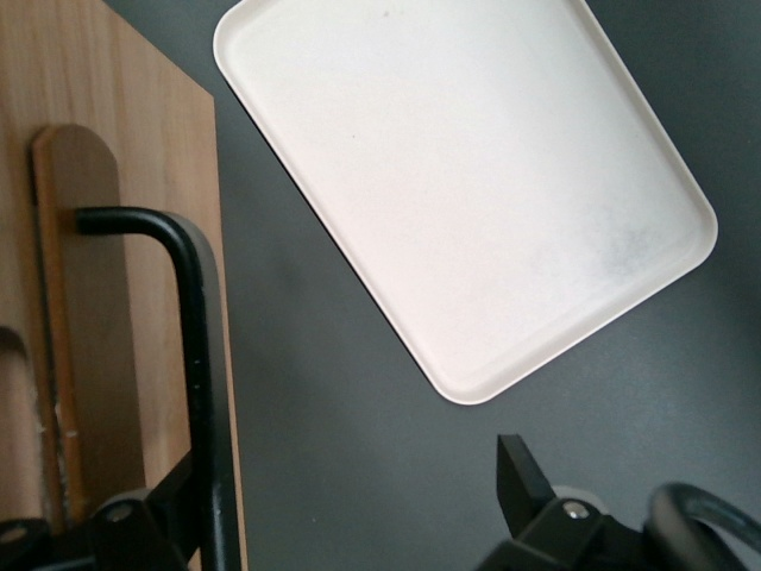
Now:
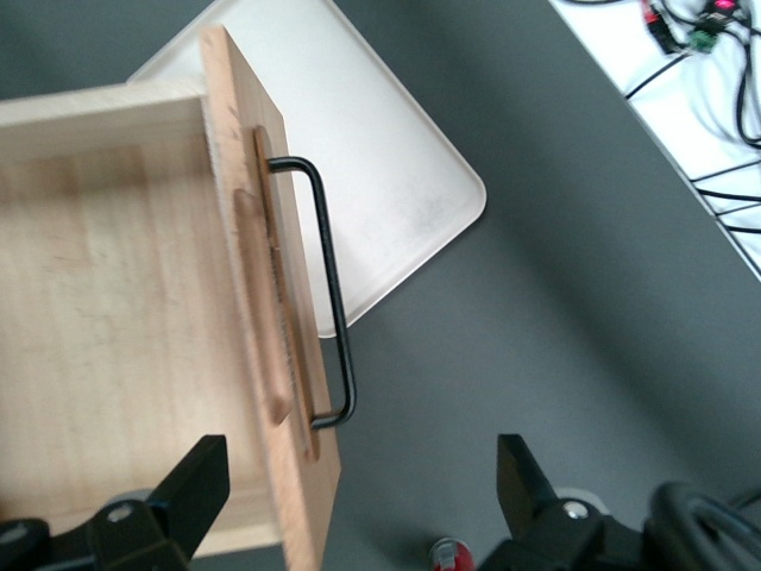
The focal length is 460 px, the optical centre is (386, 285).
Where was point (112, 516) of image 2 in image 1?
on the gripper
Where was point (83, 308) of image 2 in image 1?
hidden
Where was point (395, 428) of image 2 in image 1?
hidden
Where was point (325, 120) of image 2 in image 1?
[500, 100]
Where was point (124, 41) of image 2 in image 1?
out of view
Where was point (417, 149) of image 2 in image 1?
[626, 156]
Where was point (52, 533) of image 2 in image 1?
on the gripper
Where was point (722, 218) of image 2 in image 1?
out of view
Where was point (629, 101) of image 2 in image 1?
out of view
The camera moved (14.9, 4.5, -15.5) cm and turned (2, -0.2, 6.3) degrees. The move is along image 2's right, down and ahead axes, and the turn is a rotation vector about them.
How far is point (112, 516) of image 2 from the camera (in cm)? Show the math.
Same point in image 1: it moves with the camera, so can't triangulate
Depth ≈ 9.7 cm
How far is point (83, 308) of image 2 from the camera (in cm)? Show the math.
Same point in image 1: hidden, so can't triangulate
Depth ≈ 33.4 cm
